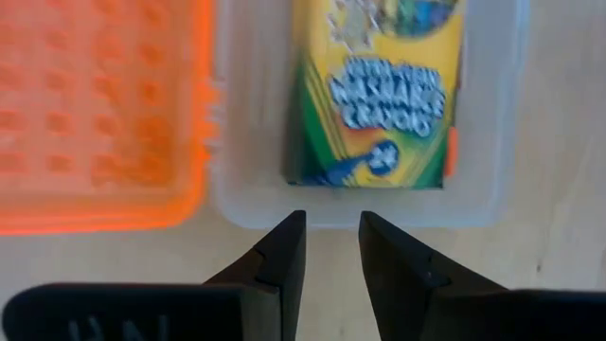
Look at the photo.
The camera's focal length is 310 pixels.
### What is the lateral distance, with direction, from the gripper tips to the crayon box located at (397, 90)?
From here, 2.7 cm right.

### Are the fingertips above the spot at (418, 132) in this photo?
No.

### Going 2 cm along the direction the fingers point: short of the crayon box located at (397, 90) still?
Yes

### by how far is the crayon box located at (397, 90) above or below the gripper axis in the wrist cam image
4.5 cm up.

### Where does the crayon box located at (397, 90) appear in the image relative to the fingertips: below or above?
In the image, the crayon box located at (397, 90) is above the fingertips.

